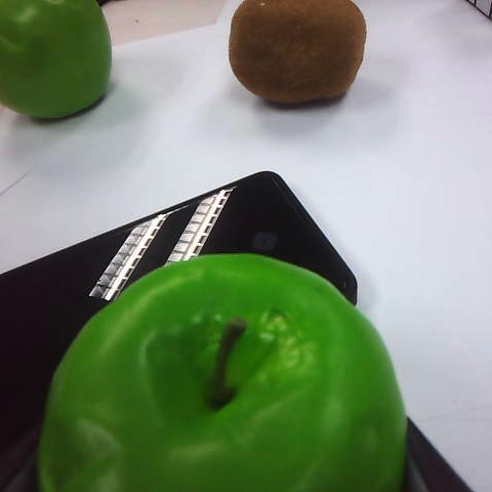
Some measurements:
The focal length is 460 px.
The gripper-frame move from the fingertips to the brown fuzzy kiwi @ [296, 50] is 0.018m right, 0.044m up and 0.176m forward.
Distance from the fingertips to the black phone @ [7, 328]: 0.117m.
